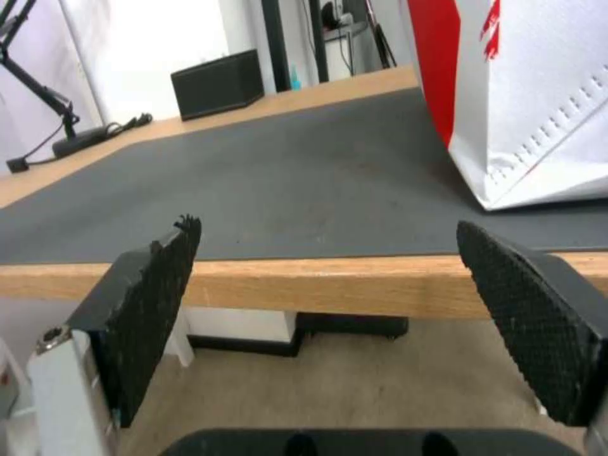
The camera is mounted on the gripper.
What distance separates the dark grey mat at (285, 184) from the black tissue box at (218, 83)? -> 53.9 centimetres
What distance separates the spot at pixel (118, 369) from the counter at (304, 285)? -> 15.1 centimetres
What distance separates the spot at pixel (190, 318) from the spot at pixel (465, 175)? -> 133.9 centimetres
What distance separates the spot at pixel (322, 147) from the spot at pixel (215, 399)? -> 102.8 centimetres
What distance separates the spot at pixel (292, 30) from the spot at pixel (590, 132)? -> 129.6 centimetres
How much distance separates the camera from the black tissue box at (218, 83)? -> 77.5 centimetres
Next: the spot at pixel (215, 399) or the counter at (304, 285), which is closer to the camera? -> The counter at (304, 285)
The dark grey mat at (285, 184) closer than 70 centimetres to the lens? Reply YES or NO. -> YES
